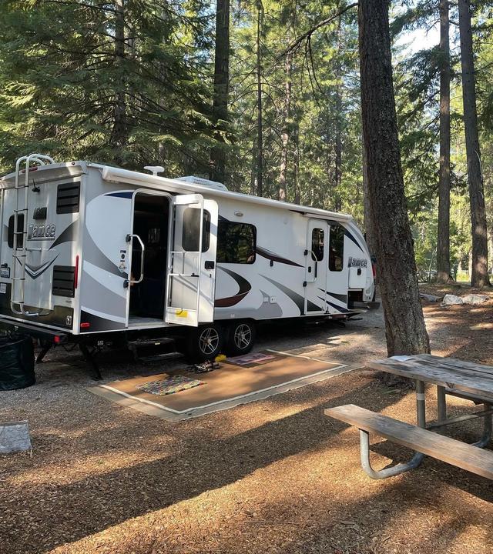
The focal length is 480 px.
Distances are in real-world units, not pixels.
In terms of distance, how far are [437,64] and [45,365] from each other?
51.6ft

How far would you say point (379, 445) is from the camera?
13.3ft

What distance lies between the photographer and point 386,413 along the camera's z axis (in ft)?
15.8

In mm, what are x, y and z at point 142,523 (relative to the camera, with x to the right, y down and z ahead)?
(-610, 1455, 2852)

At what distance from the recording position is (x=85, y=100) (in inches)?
426

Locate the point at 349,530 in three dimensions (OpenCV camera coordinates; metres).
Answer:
(0.59, 1.46, 2.78)

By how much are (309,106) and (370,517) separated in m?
24.5

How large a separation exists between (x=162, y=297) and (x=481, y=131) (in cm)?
1466

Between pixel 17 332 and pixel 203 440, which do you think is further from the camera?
pixel 17 332

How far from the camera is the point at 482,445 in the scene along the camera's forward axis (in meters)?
3.87

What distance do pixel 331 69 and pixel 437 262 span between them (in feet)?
39.6

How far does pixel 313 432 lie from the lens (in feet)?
14.3

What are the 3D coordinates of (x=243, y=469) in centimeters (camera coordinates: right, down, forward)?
(-3, 145, 364)

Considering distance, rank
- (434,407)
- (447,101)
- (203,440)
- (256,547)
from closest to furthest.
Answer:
(256,547)
(203,440)
(434,407)
(447,101)

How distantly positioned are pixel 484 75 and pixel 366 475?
17957mm

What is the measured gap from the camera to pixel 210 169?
12.9m

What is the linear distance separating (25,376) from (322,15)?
25.7ft

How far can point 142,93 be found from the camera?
11.1m

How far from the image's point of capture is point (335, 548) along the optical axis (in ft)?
8.58

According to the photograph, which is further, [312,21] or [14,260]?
[312,21]

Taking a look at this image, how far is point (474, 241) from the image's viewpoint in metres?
14.2

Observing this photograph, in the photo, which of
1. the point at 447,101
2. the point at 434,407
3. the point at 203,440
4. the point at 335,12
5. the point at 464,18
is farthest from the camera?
the point at 447,101

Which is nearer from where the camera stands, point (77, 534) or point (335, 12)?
point (77, 534)
